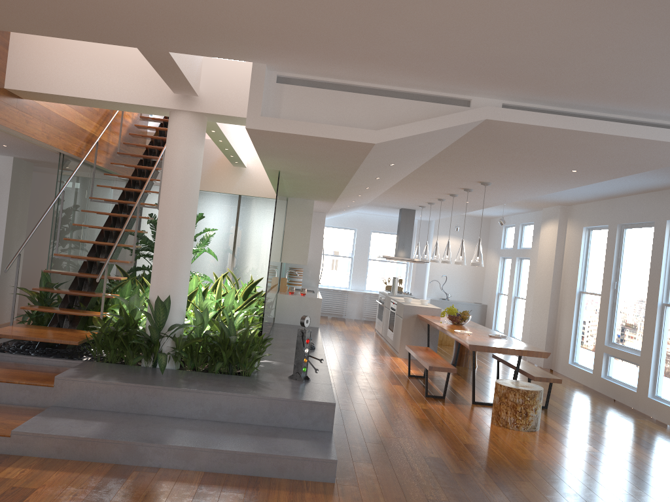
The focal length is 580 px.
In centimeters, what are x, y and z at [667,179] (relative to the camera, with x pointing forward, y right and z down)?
(634, 364, -78)

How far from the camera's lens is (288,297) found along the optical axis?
8702mm

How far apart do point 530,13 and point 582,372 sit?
23.1 feet

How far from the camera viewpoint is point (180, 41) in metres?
3.61

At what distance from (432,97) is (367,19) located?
1266mm

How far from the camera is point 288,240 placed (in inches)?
343

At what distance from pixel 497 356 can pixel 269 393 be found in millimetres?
4149

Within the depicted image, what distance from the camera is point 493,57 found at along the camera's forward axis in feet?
10.8

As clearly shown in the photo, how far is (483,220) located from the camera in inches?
531

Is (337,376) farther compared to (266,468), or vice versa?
(337,376)

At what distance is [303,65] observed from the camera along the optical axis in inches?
150

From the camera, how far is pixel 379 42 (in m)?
3.27

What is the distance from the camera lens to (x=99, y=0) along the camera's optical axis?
3097 mm

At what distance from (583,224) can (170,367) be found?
6.75 meters

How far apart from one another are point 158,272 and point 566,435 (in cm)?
411

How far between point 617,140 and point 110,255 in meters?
4.35

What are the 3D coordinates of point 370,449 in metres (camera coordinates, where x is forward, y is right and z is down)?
(4.56, 0.27, 1.56)

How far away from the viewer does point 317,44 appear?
339cm

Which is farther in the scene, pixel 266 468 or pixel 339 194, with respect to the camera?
pixel 339 194

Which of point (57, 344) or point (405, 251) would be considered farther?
point (405, 251)

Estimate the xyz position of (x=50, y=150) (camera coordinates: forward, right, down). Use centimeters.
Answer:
(627, -307, -109)

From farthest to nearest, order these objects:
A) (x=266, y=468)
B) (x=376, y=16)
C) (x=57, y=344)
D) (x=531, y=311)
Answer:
1. (x=531, y=311)
2. (x=57, y=344)
3. (x=266, y=468)
4. (x=376, y=16)

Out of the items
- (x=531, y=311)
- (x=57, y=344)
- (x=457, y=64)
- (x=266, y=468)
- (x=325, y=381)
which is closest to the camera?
(x=457, y=64)
